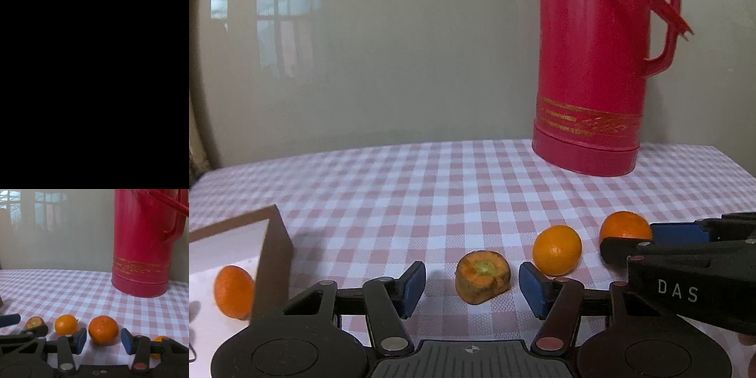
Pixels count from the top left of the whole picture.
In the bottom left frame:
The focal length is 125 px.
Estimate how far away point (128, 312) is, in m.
0.228
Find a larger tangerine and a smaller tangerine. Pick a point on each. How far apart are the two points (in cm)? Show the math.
Larger tangerine: at (103, 329), depth ≈ 15.3 cm
Smaller tangerine: at (66, 324), depth ≈ 16.9 cm
Offset across the image ≈ 5.3 cm
Depth offset = 16.9 − 15.3 = 1.6 cm
Straight-line distance = √(offset across the image² + depth offset²) = √(5.3² + 1.6²) = 5.5 cm
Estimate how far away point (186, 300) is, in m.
0.261
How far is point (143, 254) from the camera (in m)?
0.225
